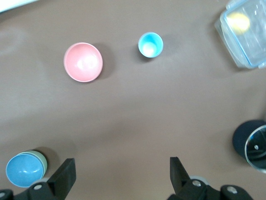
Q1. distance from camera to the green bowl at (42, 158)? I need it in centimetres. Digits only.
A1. 63.4

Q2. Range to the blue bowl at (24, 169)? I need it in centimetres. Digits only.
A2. 65.0

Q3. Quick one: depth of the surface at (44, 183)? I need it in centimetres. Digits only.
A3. 10.6

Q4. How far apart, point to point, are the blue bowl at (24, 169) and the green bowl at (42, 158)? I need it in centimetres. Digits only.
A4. 9.9

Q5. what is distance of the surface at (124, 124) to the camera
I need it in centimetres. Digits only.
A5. 63.4

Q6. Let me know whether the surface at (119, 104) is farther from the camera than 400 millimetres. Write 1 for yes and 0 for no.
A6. 1

